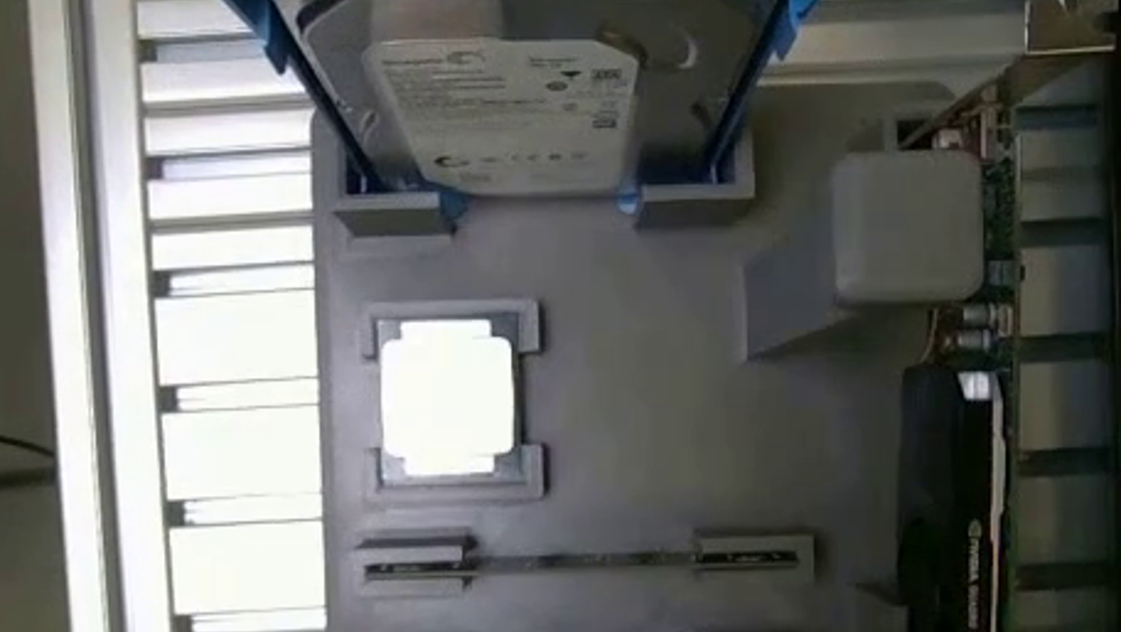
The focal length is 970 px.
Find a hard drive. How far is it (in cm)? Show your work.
Location: (569, 40)
Edges: (254, 27), (795, 27)
Span in pixels = 795 - 254 = 541 px
Actual span ≈ 11.1 cm
Distance = focal length * actual span / span in pixels = 970 * 11.1 / 541 = 19.9 cm
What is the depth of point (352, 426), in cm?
32.5
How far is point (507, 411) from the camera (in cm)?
31.2
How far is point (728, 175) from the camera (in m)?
0.292
